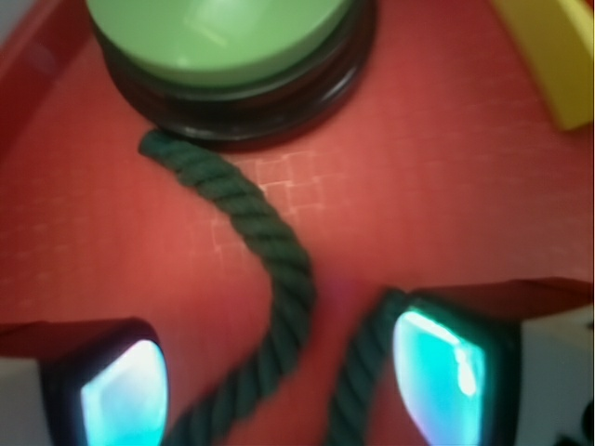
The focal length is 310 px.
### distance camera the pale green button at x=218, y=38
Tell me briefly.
The pale green button at x=218, y=38 is at a depth of 6.6 centimeters.

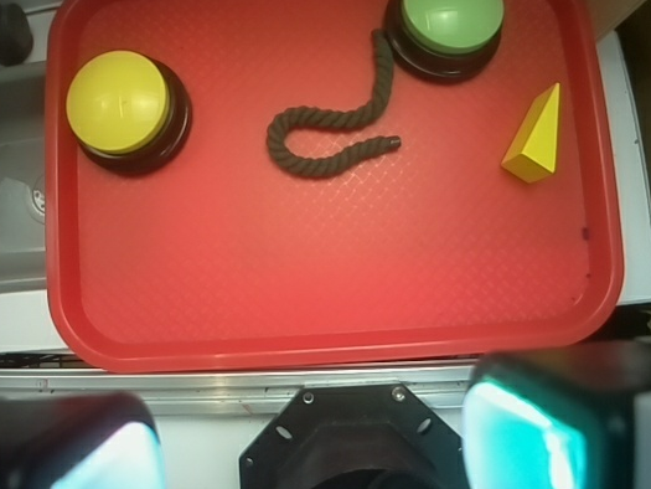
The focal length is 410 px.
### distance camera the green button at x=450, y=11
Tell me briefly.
The green button at x=450, y=11 is at a depth of 27.9 centimeters.

